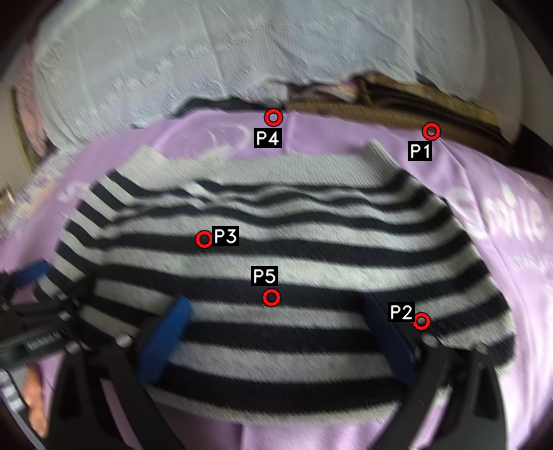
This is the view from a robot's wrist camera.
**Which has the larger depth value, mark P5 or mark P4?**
Mark P4 is farther.

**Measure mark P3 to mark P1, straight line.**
I get 55.0 centimeters.

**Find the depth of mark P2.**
The depth is 9.4 centimeters.

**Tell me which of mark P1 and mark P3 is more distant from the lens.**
It would be mark P1.

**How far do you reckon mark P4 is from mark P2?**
That's roughly 32.1 centimeters.

